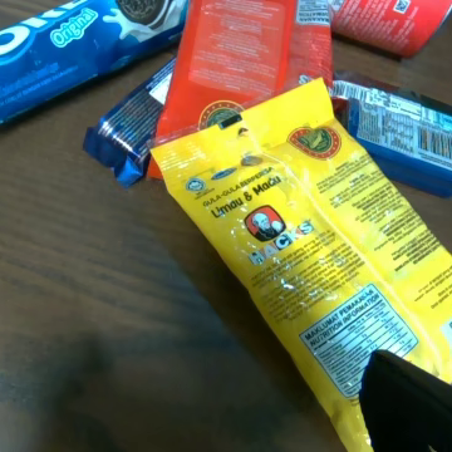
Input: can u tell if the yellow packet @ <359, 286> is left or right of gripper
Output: right
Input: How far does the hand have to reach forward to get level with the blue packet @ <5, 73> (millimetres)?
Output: roughly 146 millimetres
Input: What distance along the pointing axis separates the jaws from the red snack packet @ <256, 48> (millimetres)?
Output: roughly 179 millimetres
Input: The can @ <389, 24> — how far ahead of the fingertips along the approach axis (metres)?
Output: roughly 0.238 metres
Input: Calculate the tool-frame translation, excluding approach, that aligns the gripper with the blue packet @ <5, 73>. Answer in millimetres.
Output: 83 millimetres to the left, 52 millimetres up
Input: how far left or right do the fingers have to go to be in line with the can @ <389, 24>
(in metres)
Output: 0.150 metres to the right
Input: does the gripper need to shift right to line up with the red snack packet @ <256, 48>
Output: yes
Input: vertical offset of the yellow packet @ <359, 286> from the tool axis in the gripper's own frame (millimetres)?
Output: 29 millimetres down
